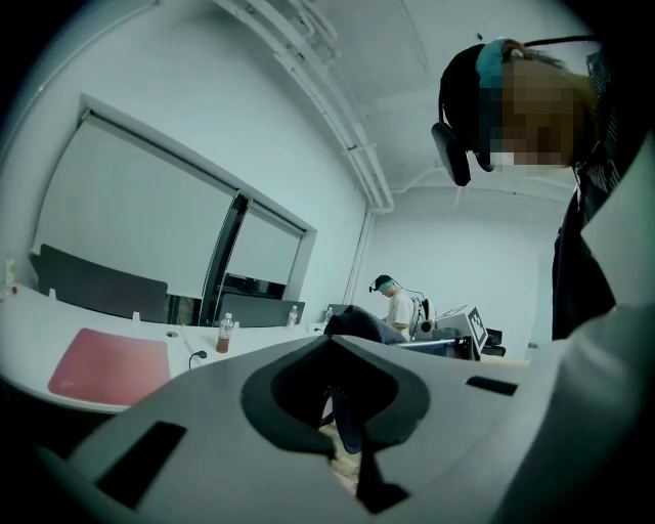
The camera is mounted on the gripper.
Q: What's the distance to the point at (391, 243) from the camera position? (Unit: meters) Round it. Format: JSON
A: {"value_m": 2.4}
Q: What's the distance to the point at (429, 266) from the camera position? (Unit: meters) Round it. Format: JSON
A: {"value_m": 2.0}
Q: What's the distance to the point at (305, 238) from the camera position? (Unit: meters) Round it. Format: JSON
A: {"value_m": 1.6}
